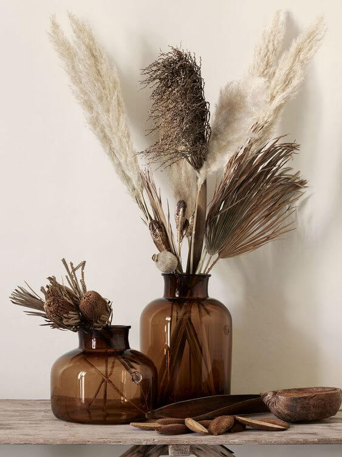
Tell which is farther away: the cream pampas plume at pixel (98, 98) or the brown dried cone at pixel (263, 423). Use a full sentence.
Ranking the cream pampas plume at pixel (98, 98) and the brown dried cone at pixel (263, 423) by depth, the farther comes out as the cream pampas plume.

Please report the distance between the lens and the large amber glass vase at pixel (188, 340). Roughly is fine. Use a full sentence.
The large amber glass vase at pixel (188, 340) lies at roughly 192 centimeters from the camera.

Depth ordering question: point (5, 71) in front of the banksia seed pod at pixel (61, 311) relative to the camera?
No

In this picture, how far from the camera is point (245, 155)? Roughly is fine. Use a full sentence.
In this image, the depth of point (245, 155) is roughly 200 centimeters.

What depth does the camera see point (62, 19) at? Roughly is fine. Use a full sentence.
The camera sees point (62, 19) at a depth of 215 centimeters.

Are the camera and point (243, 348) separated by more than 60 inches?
Yes

